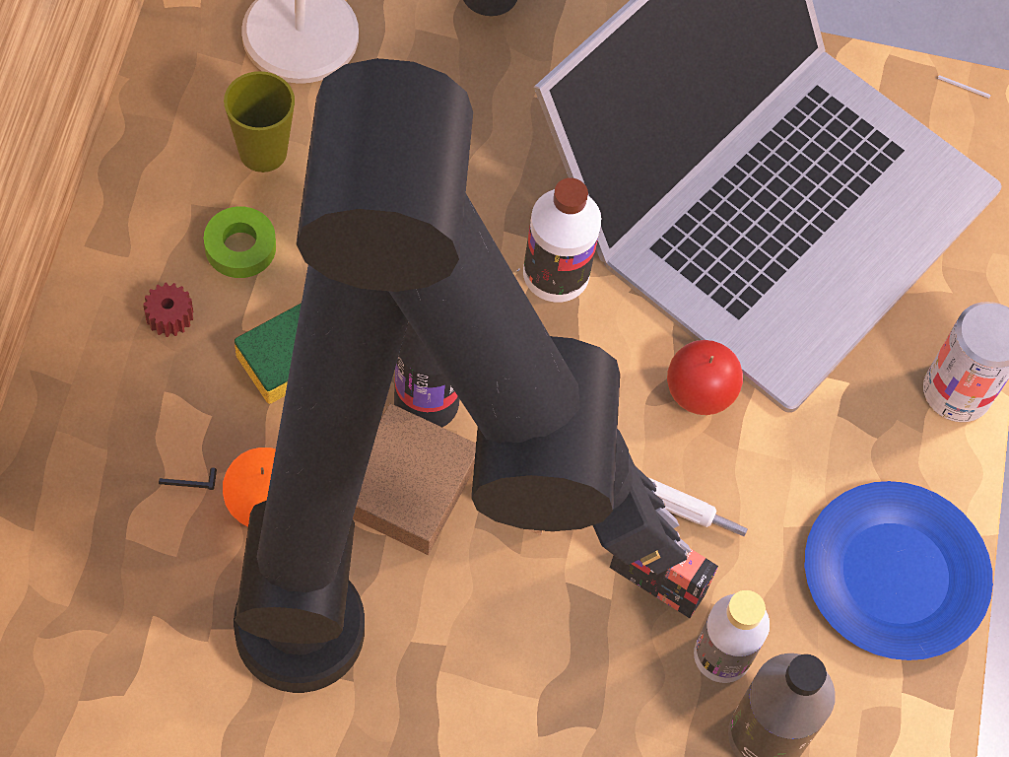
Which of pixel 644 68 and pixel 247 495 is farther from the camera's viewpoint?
pixel 644 68

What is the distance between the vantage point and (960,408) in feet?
6.05

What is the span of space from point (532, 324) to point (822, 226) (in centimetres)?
86.2

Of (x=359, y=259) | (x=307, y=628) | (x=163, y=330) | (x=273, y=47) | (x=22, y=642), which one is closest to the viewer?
(x=359, y=259)

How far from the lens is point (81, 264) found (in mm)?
1884

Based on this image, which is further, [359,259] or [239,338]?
[239,338]

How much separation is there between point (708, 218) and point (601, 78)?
0.648 ft

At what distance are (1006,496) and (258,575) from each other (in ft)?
5.03

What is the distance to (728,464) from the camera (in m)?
1.84

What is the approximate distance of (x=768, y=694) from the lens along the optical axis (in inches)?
63.10

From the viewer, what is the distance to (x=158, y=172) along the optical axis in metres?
1.93

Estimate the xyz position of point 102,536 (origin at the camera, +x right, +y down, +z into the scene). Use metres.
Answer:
(-0.353, 0.139, 1.766)

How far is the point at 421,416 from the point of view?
180.6 centimetres

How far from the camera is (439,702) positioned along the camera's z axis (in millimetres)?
1721

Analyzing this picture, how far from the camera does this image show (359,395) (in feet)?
4.06

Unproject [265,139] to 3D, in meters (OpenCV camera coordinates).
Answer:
(-0.223, -0.223, 1.877)

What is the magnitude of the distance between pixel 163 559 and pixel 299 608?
10.00 inches
